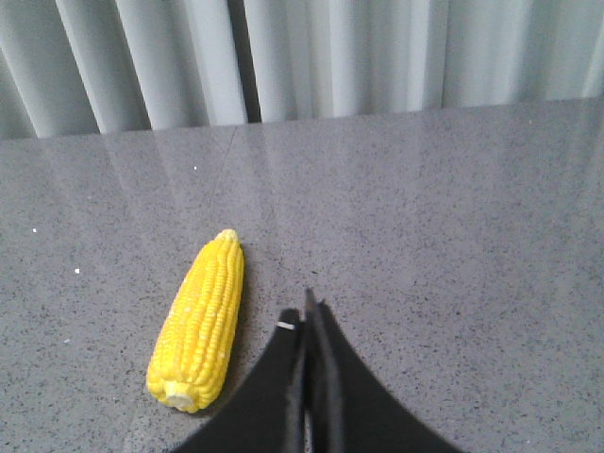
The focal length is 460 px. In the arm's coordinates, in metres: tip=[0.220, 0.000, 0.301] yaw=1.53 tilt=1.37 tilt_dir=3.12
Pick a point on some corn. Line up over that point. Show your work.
Corn: pixel (198, 325)
Spot straight below the gripper: below the picture
Gap right in the picture ≈ -0.091 m
Gap up in the picture ≈ 0.149 m
Picture right, in the arm's axes = (cos(yaw), sin(yaw)) = (cos(1.53), sin(1.53)) = (0.041, 0.999)
Picture up, in the arm's axes = (-sin(yaw), cos(yaw)) = (-0.999, 0.041)
Move = gap right · picture right + gap up · picture up = -0.091 · (0.041, 0.999) + 0.149 · (-0.999, 0.041) = (-0.153, -0.085) m
Goal = tip + move = (0.220, 0.000) + (-0.153, -0.085) = (0.067, -0.085) m
Distance to move = √((-0.153)² + (-0.085)²) = 0.175 m
Lined up to begin with (within 0.02 m)? 0.175 ≥ 0.02, so no
